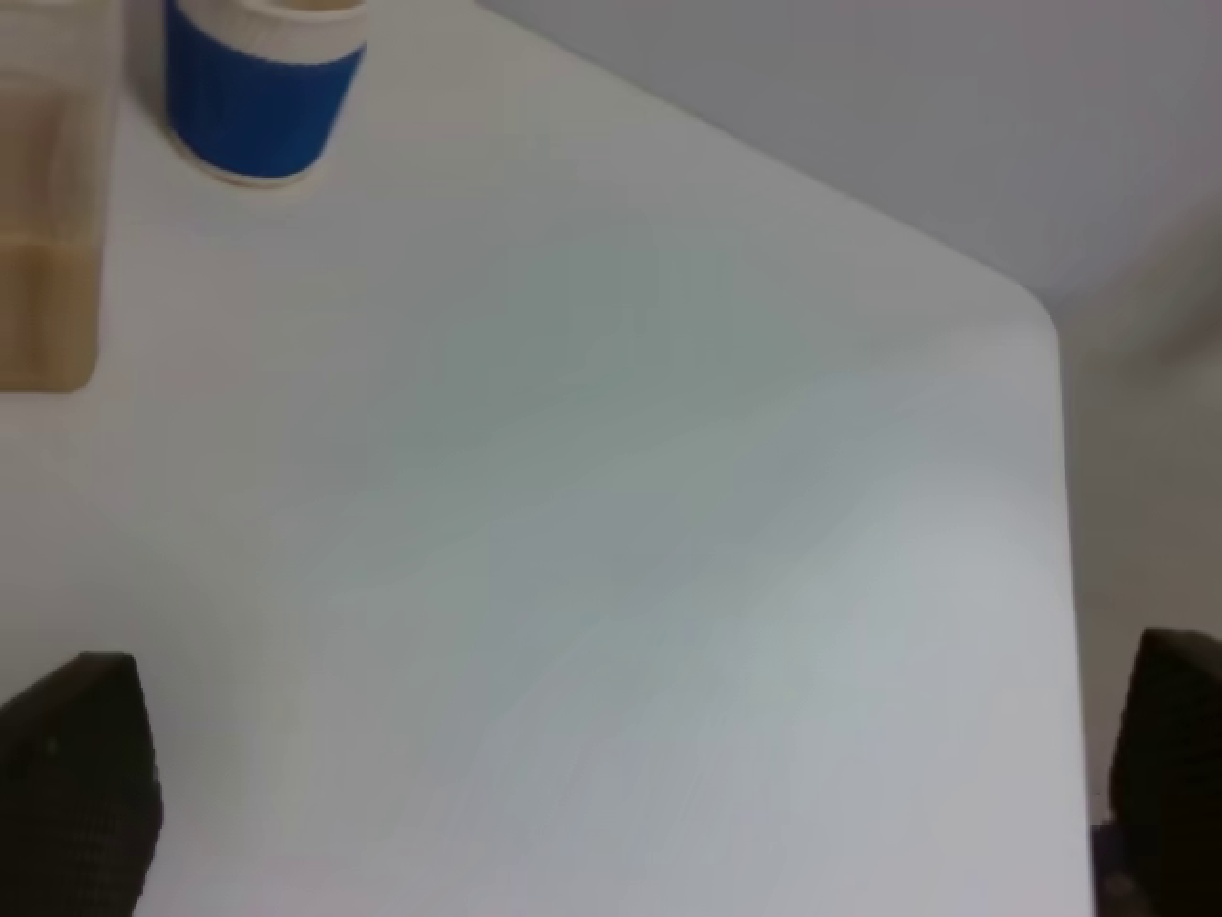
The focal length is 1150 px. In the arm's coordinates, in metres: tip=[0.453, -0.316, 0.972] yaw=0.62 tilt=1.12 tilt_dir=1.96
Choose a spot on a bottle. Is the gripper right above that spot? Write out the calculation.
Bottle: at (48, 230)
Spot straight below the gripper: below the image
Error right in the image ≈ -0.098 m
Error up in the image ≈ 0.177 m
Image right, in the arm's axes = (cos(yaw), sin(yaw)) = (cos(0.62), sin(0.62)) = (0.814, 0.581)
Image up, in the arm's axes = (-sin(yaw), cos(yaw)) = (-0.581, 0.814)
Move = error right * image right + error up * image up = -0.098 * (0.814, 0.581) + 0.177 * (-0.581, 0.814) = (-0.183, 0.087) m
Target = tip + move = (0.453, -0.316) + (-0.183, 0.087) = (0.270, -0.229) m
Distance to move = sqrt((-0.183)^2 + 0.087^2) = 0.203 m
Lined up (within 0.02 m)? 0.203 >= 0.02, so no
